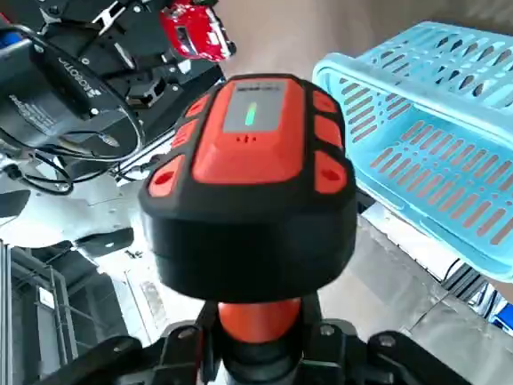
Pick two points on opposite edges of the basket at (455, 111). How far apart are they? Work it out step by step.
Real size ≈ 28.2 cm
Edges: (440, 24), (440, 240)
Apparent size = 240 - 24 = 216 px
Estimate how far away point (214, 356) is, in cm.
11.8
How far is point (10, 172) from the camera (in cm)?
35.6
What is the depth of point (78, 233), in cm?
44.4
